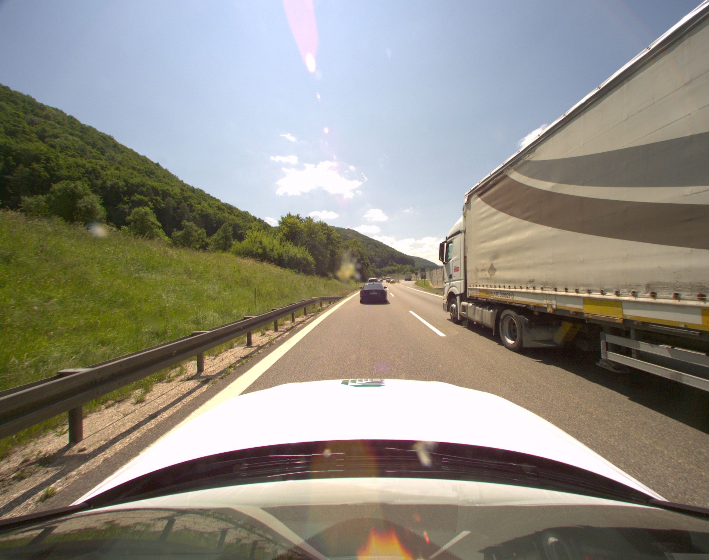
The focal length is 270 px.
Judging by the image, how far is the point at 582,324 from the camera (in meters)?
4.54

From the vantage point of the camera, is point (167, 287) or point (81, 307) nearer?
point (81, 307)

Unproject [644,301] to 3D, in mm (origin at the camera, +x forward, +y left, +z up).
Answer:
(2985, -3201, -256)

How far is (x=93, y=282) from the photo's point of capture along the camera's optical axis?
7555mm

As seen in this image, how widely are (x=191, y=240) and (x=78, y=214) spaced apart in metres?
21.8

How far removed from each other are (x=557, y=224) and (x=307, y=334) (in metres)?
6.21

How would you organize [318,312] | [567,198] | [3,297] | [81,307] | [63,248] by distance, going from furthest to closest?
[318,312] > [63,248] > [81,307] > [3,297] > [567,198]

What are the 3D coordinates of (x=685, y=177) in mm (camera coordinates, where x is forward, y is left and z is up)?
(2600, -3192, 977)

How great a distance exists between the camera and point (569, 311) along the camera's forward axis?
13.4 feet

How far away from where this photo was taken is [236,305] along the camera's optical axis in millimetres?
11735

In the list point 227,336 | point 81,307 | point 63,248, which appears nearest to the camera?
point 227,336

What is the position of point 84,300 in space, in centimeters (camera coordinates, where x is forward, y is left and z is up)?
(671, 695, -56)

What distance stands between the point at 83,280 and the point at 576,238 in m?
11.5

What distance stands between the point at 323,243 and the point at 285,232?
7.69m

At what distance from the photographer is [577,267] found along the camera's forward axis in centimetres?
389

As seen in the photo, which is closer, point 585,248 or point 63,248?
point 585,248

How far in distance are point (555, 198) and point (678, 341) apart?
239 cm

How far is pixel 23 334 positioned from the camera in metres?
4.81

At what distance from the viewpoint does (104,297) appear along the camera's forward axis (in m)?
7.22

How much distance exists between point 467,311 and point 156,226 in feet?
263

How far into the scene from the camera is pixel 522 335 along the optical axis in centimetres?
562

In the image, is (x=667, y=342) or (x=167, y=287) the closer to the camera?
(x=667, y=342)

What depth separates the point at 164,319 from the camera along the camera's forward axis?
7790mm
